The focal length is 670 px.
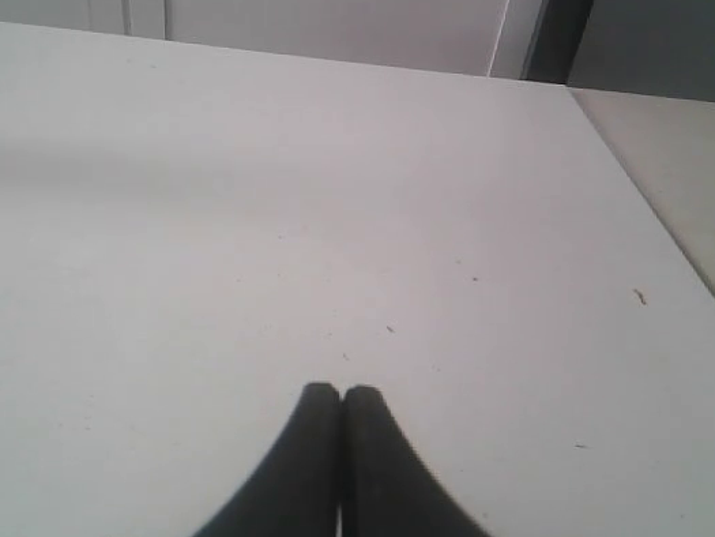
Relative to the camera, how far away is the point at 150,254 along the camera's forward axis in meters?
0.40

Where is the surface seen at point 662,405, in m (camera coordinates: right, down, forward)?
(0.156, 0.070, 0.353)

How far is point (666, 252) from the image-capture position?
47.2 cm

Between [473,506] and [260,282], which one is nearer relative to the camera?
[473,506]

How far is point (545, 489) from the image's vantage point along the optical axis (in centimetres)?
30.1

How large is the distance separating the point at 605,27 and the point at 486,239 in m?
0.66

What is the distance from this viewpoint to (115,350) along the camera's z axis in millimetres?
333

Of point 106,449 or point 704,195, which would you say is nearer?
point 106,449

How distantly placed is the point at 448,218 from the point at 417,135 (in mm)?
130

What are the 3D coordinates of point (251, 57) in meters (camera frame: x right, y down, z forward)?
(-0.107, -0.212, 0.671)

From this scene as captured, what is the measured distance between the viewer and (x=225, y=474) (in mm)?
285

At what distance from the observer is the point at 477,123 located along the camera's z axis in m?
0.61

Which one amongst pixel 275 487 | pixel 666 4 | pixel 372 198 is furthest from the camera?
pixel 666 4

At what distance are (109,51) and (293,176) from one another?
0.28m

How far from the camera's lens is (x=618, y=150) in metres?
0.60

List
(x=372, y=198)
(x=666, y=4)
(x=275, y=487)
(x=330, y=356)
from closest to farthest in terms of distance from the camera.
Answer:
1. (x=275, y=487)
2. (x=330, y=356)
3. (x=372, y=198)
4. (x=666, y=4)

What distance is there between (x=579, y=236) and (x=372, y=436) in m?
0.41

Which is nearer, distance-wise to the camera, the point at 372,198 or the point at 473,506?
the point at 473,506

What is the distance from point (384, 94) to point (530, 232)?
237 mm

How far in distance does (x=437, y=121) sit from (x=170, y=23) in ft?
1.95

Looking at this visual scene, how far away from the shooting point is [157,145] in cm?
50.3

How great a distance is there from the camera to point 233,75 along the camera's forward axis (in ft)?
2.06

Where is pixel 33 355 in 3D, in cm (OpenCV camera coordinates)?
(-15.7, 4.2, 32.4)
